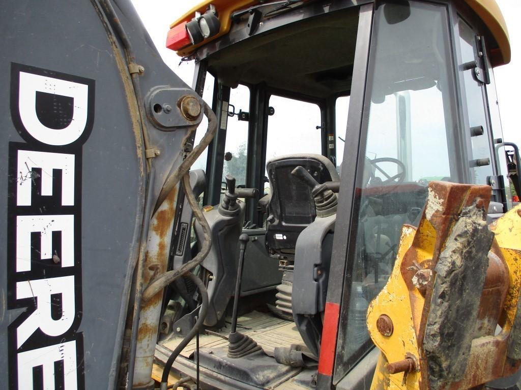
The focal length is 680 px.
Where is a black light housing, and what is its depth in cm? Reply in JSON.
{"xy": [203, 26], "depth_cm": 262.4}
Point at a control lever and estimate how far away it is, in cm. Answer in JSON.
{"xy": [234, 336], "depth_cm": 274.8}
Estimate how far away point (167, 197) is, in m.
1.96
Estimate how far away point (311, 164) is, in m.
2.93
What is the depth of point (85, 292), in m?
1.77
